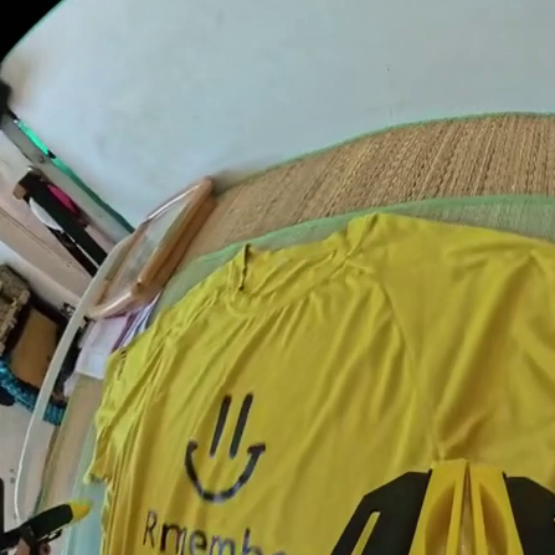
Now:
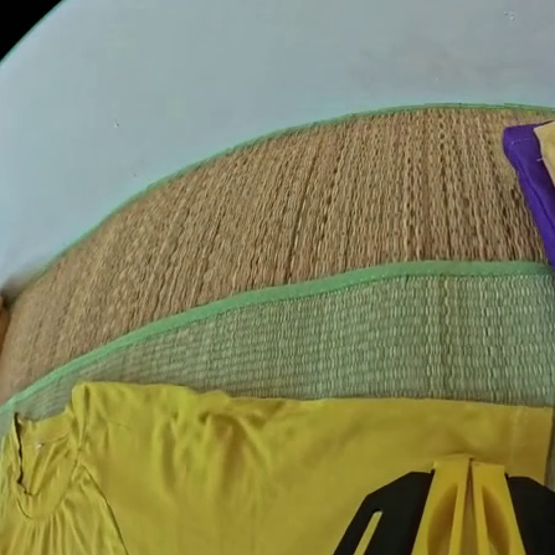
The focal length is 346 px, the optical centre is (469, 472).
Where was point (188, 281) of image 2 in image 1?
[468, 182]
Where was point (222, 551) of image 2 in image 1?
[505, 323]
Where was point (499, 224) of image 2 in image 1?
out of view
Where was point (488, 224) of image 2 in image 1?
out of view
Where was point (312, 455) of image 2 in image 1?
out of view
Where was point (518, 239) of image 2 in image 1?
out of view
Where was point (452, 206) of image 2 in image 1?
out of view
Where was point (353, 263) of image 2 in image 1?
out of view
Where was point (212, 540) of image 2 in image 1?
[496, 316]
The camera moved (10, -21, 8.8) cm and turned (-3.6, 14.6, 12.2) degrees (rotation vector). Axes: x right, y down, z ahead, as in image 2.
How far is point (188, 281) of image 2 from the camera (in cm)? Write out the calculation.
In image 1: (468, 182)
Lens distortion: too large to triangulate
Estimated depth ≈ 24.0 cm
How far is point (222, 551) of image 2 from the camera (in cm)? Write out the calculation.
In image 1: (505, 323)
Lens distortion: too large to triangulate
Estimated depth ≈ 20.6 cm
